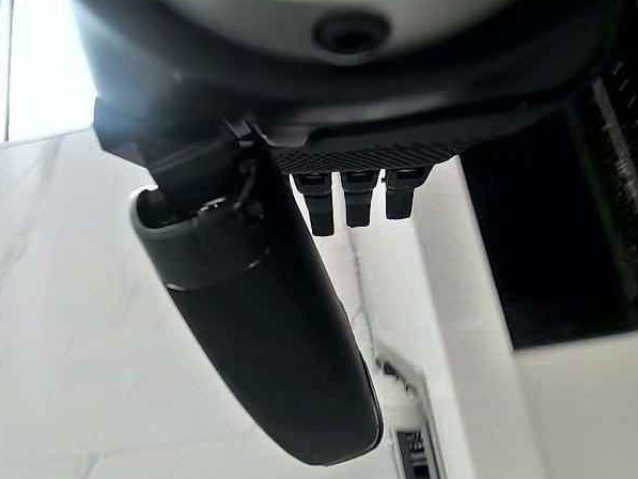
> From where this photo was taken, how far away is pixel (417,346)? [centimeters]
Somewhere near 26.4 centimeters.
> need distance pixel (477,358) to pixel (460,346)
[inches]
About 0.4 inches apart.
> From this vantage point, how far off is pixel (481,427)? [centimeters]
The depth is 18.2 centimeters.
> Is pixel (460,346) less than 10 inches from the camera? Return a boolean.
True
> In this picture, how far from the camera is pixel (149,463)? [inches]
Approximately 25.3 inches.
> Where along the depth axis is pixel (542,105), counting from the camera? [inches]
Roughly 2.2 inches from the viewpoint.
